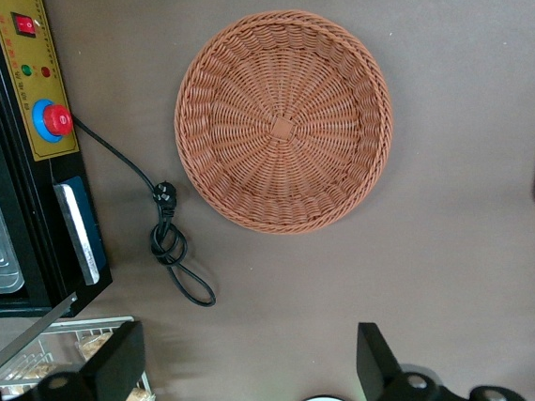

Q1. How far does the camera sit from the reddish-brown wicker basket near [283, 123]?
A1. about 20.6in

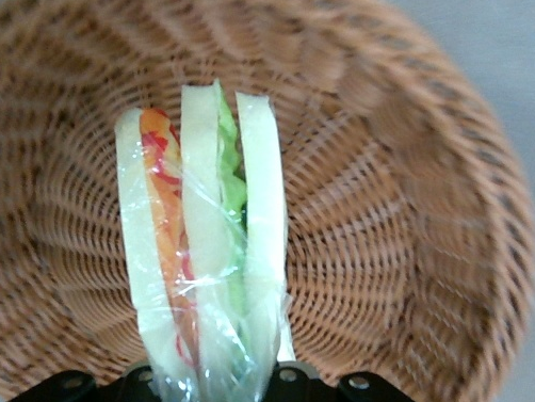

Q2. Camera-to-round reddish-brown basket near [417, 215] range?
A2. about 8.0in

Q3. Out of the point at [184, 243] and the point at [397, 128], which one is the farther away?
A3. the point at [397, 128]

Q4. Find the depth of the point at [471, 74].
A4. about 7.6in

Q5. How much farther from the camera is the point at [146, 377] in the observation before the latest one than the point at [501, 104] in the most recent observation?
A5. 19.9in

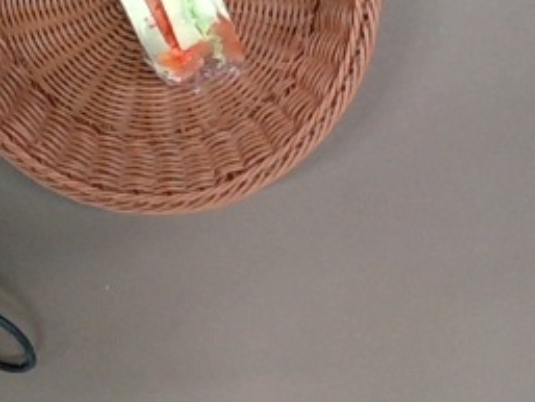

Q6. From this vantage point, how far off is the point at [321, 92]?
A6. about 21.0in

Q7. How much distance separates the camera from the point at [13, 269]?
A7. about 24.8in

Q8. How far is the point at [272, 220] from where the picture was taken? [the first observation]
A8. about 21.1in

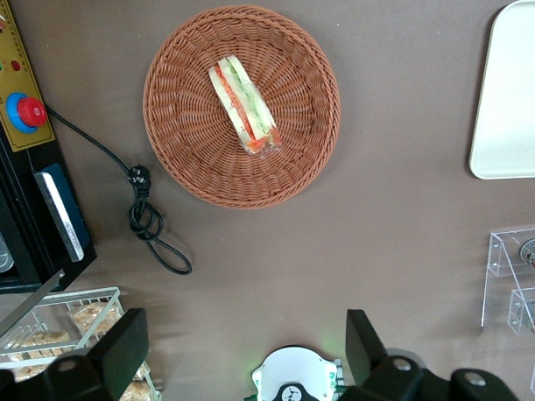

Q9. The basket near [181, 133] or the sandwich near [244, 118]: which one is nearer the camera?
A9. the sandwich

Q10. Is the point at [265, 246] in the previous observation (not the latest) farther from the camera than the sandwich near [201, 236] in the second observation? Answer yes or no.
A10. yes

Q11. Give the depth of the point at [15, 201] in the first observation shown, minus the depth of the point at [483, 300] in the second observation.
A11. 11.5in

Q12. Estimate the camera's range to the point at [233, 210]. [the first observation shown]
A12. about 20.9in

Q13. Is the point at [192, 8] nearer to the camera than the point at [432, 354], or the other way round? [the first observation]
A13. the point at [192, 8]

